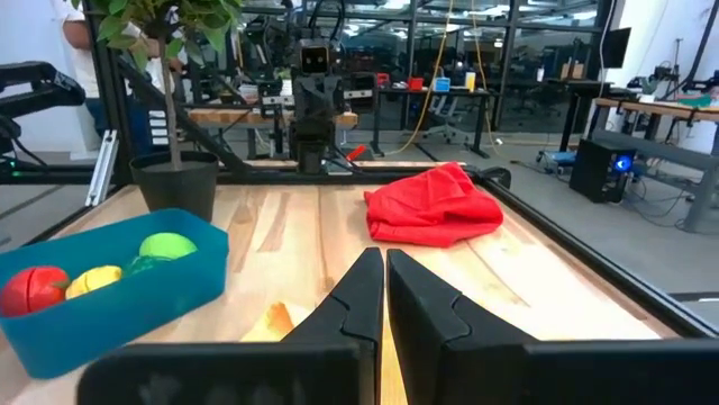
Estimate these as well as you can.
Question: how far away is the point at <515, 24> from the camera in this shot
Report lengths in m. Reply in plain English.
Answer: The camera is separated from the point at <515, 24> by 4.407 meters.

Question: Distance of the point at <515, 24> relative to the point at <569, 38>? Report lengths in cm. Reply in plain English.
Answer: Measured point to point, the point at <569, 38> and the point at <515, 24> are 71.0 centimeters apart.

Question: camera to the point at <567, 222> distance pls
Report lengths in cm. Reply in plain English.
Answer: The depth of the point at <567, 222> is 267.7 centimeters.

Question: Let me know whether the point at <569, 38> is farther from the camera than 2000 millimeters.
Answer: yep

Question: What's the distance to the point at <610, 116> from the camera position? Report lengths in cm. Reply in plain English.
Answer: Looking through the camera, the point at <610, 116> is about 357.5 centimeters away.

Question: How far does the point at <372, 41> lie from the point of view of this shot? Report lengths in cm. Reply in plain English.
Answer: Looking through the camera, the point at <372, 41> is about 440.1 centimeters away.

